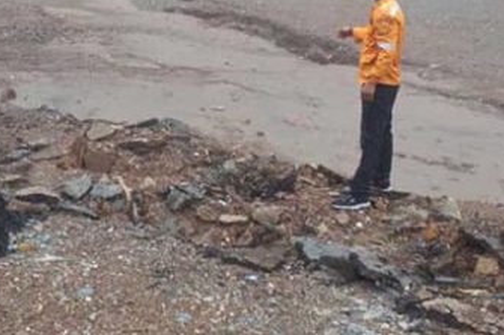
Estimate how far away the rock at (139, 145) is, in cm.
740.6
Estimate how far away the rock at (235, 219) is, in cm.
605.9
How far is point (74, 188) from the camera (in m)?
6.30
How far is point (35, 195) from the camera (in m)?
6.08
